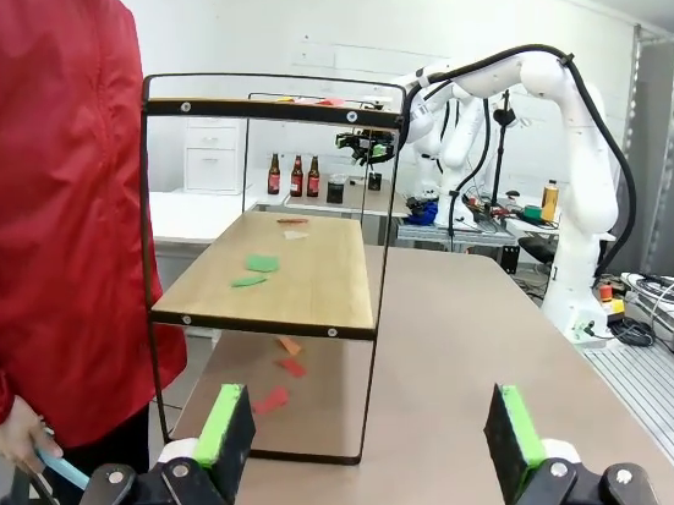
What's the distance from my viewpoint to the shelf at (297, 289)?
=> about 445mm
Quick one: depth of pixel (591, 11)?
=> about 3044mm
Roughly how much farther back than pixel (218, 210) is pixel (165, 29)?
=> about 1065mm
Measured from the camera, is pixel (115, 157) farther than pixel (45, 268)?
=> yes
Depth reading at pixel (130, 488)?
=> about 88mm
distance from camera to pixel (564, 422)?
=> about 495mm
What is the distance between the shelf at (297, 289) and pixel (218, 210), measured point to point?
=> about 1098mm
